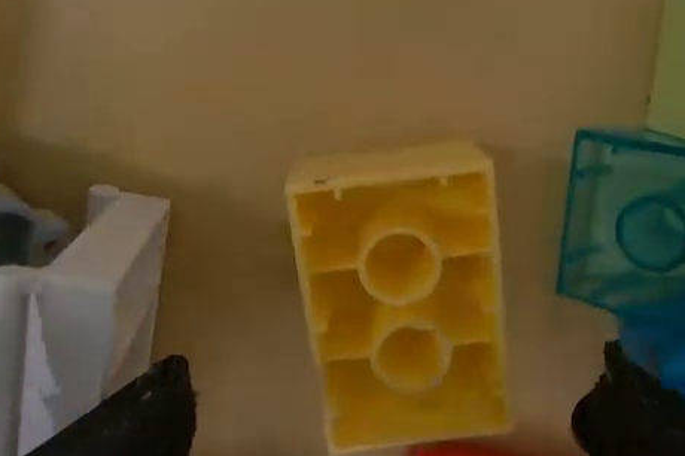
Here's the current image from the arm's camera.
(1) By how much should the gripper move forward to bring its tips level with the block at [396, 248] (cm)? Reply in plain English.
Solution: Measured along the approach axis, the fingertips are short of the block at [396, 248] by 1.6cm.
(2) Lining up with the block at [396, 248] — what's the left/right and up/down move for the gripper (cm)? Reply in plain English.
Solution: In the wrist camera view, aligning the jaws with the block at [396, 248] takes a move of 0.1cm to the right and 1.8cm up.
